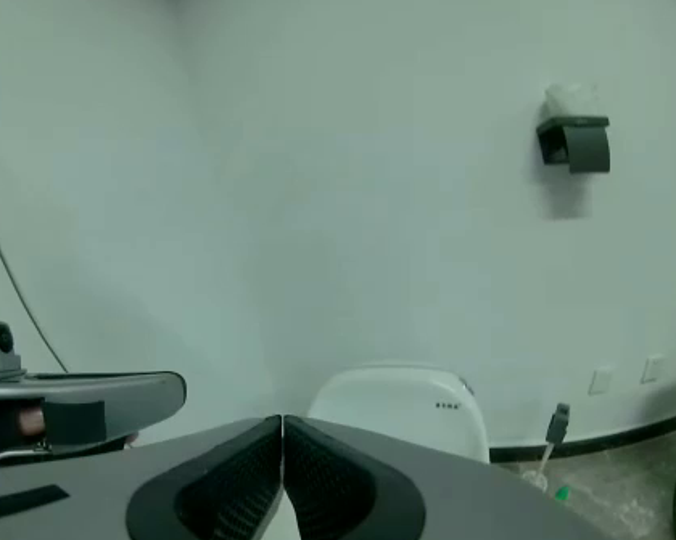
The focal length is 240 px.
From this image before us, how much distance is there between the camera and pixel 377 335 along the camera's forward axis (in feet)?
2.599

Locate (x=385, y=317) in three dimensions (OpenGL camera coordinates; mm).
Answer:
(153, -148, -772)

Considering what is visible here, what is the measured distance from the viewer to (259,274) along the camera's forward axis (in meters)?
0.871

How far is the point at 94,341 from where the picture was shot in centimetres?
36.3

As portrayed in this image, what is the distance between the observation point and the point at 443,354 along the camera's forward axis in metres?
0.741

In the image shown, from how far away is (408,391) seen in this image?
46.9cm

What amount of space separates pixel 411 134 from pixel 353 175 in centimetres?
19.9

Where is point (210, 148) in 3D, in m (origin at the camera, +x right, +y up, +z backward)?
(-0.468, 0.485, -0.815)

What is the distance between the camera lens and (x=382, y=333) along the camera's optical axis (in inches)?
30.89

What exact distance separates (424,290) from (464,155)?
1.276 feet

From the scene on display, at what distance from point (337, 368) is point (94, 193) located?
0.943 m

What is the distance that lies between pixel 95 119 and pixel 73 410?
81.3 centimetres

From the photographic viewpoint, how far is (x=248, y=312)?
91.1 centimetres

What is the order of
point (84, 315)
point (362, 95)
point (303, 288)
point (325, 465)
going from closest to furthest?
point (325, 465)
point (84, 315)
point (362, 95)
point (303, 288)

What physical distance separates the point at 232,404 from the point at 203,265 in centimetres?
51.2

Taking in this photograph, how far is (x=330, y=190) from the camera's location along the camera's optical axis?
740 mm

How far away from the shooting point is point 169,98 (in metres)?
0.671

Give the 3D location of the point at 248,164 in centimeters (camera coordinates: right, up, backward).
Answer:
(-29.8, 37.8, -79.0)

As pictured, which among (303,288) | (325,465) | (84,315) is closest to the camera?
(325,465)

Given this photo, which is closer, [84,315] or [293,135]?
[84,315]

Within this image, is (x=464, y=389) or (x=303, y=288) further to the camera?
(x=303, y=288)

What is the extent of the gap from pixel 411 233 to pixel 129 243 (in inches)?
30.54
